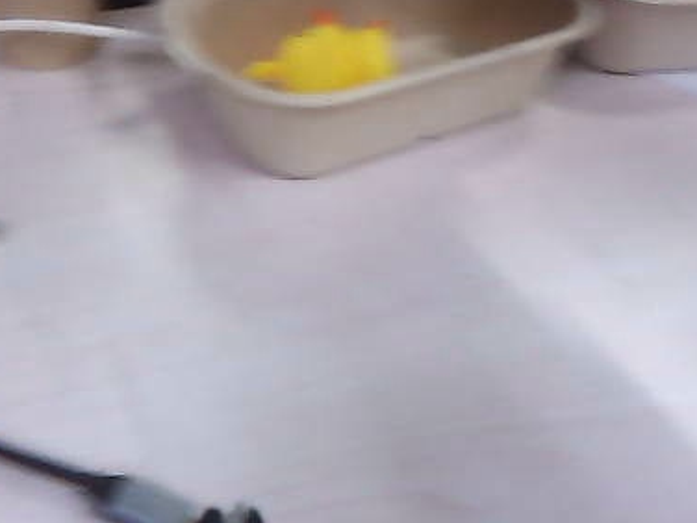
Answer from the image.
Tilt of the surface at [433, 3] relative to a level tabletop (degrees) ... 77
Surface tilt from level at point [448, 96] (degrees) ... 74
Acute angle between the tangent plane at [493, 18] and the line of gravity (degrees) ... 16
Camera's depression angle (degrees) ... 42
